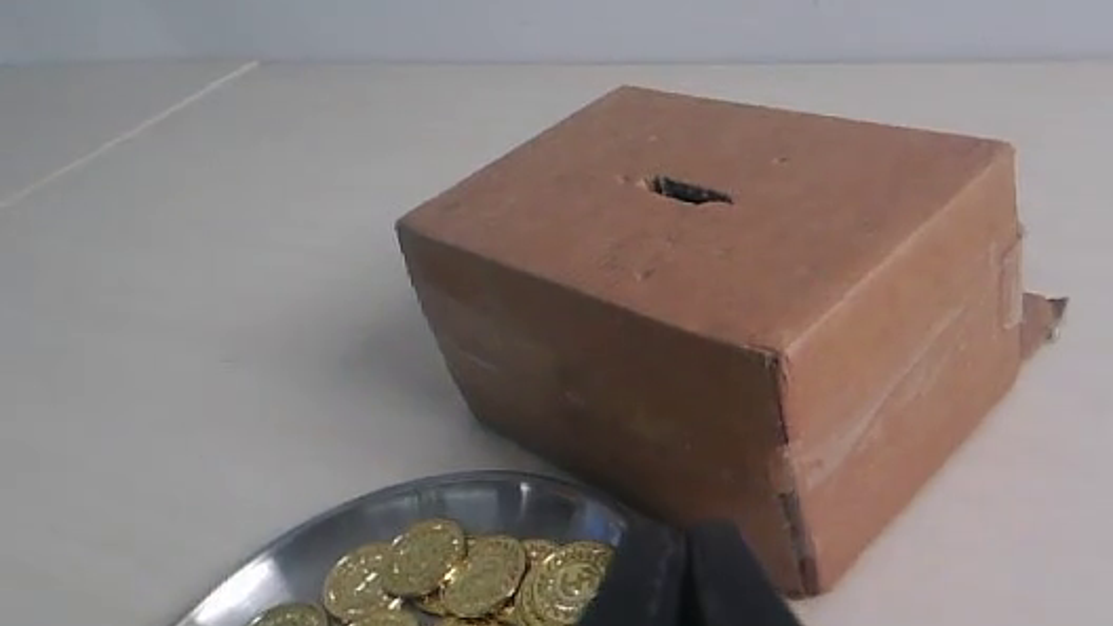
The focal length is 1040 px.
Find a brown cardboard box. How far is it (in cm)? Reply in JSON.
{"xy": [743, 313], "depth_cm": 30.7}
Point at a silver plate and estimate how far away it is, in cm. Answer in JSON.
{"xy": [509, 502], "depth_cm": 40.1}
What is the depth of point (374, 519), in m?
0.41
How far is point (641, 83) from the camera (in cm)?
73.8
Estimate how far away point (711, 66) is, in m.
0.74
